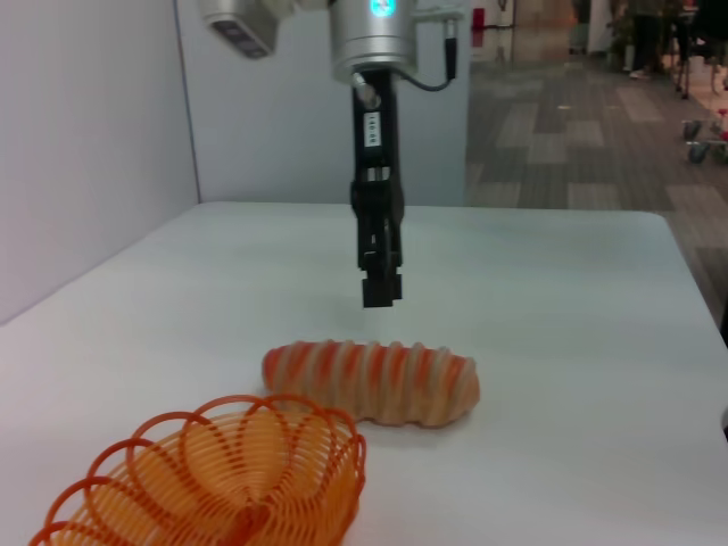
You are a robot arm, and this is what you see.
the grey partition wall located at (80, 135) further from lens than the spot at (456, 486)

yes

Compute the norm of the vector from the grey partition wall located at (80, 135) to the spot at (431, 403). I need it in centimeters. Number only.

47.0

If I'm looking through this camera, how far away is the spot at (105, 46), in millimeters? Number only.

724

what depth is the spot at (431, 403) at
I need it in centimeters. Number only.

41.6

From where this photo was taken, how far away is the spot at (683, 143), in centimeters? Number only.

323.2

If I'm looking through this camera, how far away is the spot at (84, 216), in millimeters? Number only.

697

